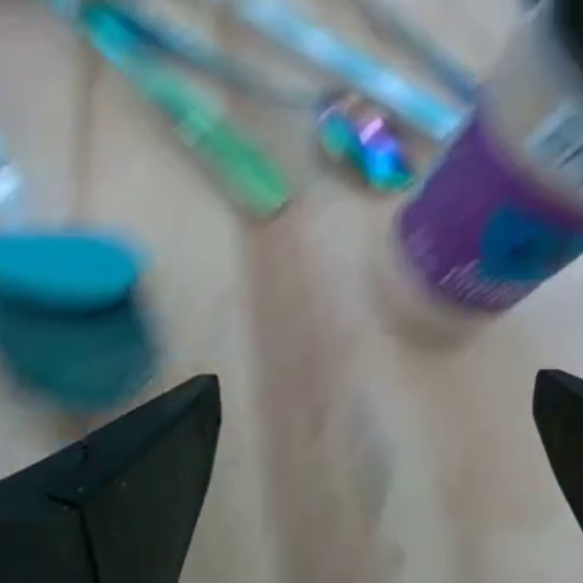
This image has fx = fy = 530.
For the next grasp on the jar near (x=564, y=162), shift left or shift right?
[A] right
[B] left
A
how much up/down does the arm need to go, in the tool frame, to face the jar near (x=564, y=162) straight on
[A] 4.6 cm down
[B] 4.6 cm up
B
